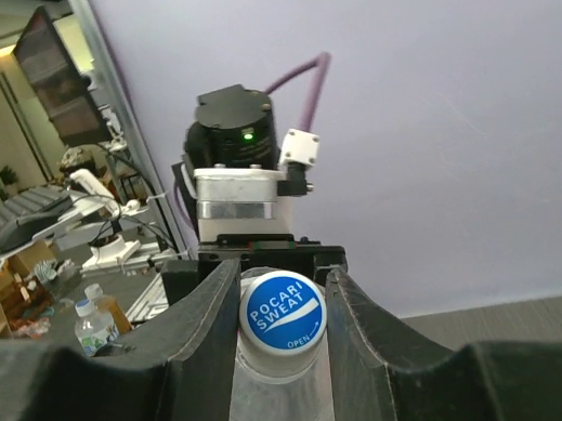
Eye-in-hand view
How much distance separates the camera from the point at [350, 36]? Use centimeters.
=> It's 70.6 centimeters away.
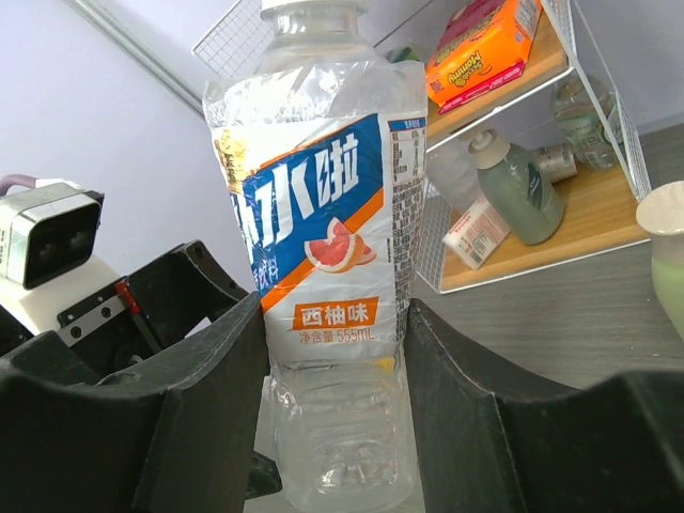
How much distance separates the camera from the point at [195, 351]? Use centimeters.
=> It's 9.3 centimeters away.
